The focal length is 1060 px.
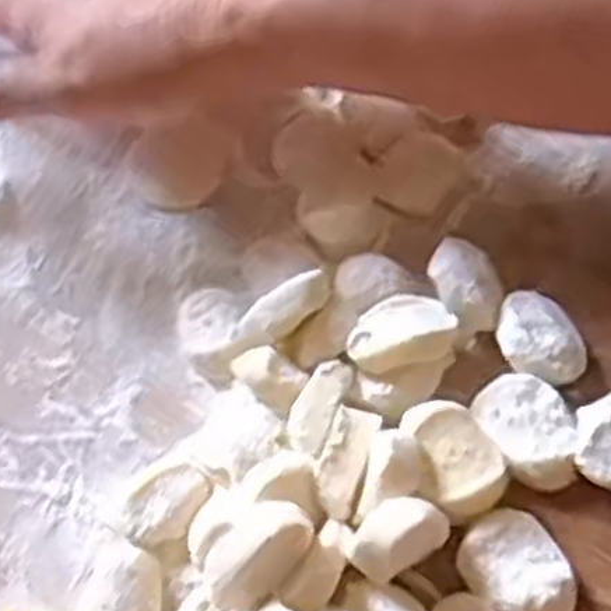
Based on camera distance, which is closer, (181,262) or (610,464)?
(610,464)

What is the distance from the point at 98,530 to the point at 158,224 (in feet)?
0.381

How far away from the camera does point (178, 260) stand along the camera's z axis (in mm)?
384

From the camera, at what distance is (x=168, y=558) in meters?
0.329

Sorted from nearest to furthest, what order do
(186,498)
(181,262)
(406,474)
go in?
(406,474) → (186,498) → (181,262)

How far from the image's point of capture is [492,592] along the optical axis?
0.295 meters

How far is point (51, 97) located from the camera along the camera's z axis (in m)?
0.346

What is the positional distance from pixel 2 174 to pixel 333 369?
178 millimetres

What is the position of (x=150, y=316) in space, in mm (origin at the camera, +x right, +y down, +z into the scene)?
(-55, 4, 375)

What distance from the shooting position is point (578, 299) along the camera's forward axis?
0.345 meters

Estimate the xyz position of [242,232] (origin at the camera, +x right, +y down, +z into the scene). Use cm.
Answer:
(-2.3, -2.6, 38.2)

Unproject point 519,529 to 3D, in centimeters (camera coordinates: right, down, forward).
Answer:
(6.0, 6.3, 30.1)

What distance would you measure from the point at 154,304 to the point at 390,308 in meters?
0.093

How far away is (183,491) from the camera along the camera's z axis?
33.0 centimetres

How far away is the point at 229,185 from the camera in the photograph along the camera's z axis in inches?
15.42

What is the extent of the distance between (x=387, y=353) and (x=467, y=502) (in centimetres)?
5.1

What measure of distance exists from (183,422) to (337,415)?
64mm

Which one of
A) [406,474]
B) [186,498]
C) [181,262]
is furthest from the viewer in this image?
[181,262]

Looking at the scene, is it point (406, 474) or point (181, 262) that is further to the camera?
point (181, 262)

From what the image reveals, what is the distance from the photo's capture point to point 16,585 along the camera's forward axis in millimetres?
339

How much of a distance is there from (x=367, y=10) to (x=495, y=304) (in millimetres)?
99

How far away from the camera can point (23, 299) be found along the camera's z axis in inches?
15.31
